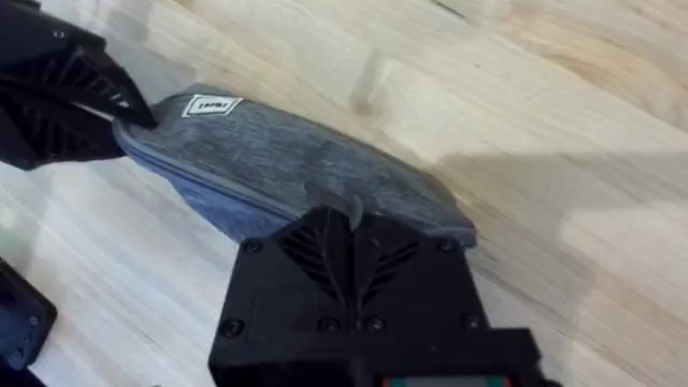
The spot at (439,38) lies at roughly 263 millimetres from the camera.
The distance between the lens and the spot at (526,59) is 250 millimetres.
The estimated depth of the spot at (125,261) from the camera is 332 millimetres.
